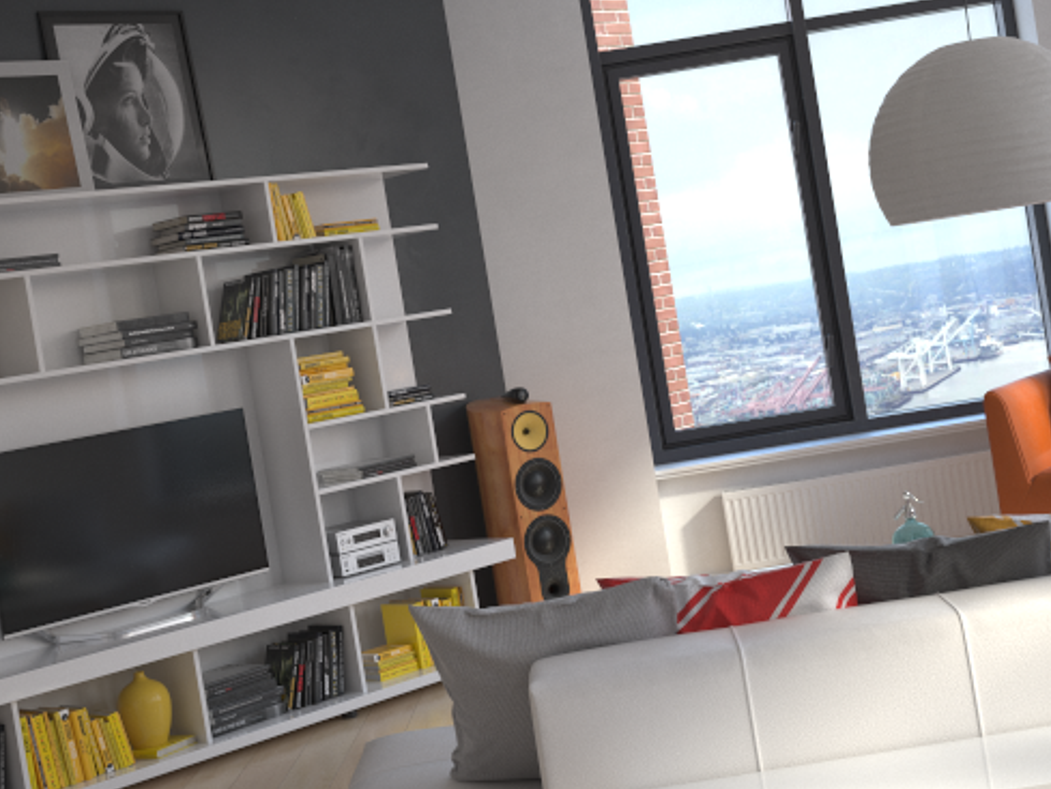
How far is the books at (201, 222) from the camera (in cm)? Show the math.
Edge pixels: (149, 226), (242, 218)
True size ≈ 34.9 cm
Apparent size = √((242 - 149)² + (226 - 218)²) = 93 px
Focal length ≈ 1910 px
Distance from the camera = focal length × true size / apparent size = 1910 × 34.9 / 93 = 716.8 cm
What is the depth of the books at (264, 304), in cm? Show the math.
Edge pixels: (263, 271), (265, 336)
True size ≈ 25.0 cm
Apparent size = √((265 - 263)² + (336 - 271)²) = 65 px
Distance from the camera = focal length × true size / apparent size = 1910 × 25.0 / 65 = 734.6 cm
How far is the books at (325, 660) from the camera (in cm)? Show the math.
Edge pixels: (323, 625), (323, 701)
True size ≈ 28.7 cm
Apparent size = 701 - 625 = 76 px
Distance from the camera = focal length × true size / apparent size = 1910 × 28.7 / 76 = 721.3 cm
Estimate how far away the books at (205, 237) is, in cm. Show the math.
Edge pixels: (150, 240), (245, 231)
True size ≈ 35.9 cm
Apparent size = √((245 - 150)² + (240 - 231)²) = 95 px
Distance from the camera = focal length × true size / apparent size = 1910 × 35.9 / 95 = 721.8 cm
